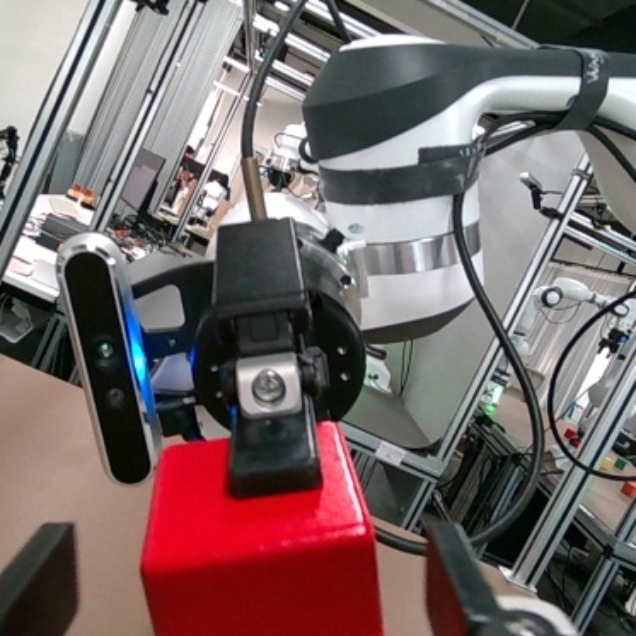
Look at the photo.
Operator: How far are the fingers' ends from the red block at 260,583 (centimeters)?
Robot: Around 1.0 centimeters
